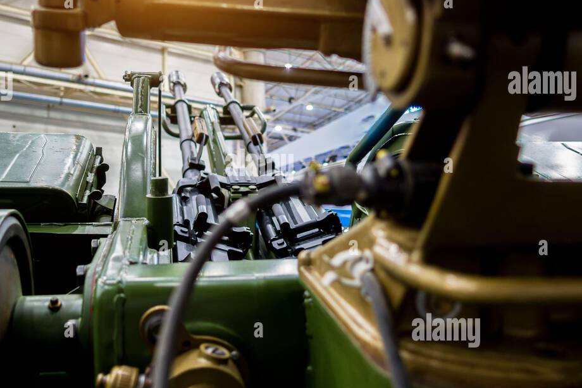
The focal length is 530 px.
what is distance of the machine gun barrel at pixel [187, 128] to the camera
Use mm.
1722

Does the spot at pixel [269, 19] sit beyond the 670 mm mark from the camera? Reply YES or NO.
NO

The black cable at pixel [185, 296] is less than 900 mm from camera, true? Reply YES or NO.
YES

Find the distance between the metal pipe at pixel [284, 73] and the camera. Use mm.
534

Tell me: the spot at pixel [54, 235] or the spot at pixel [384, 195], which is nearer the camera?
spot at pixel [384, 195]

